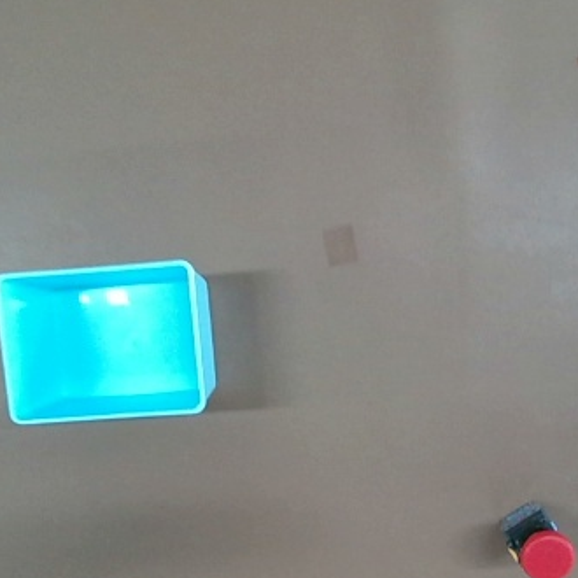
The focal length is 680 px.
Looking at the red button @ [547, 559], how wide is it, in centimeters? Just the number. 3.7
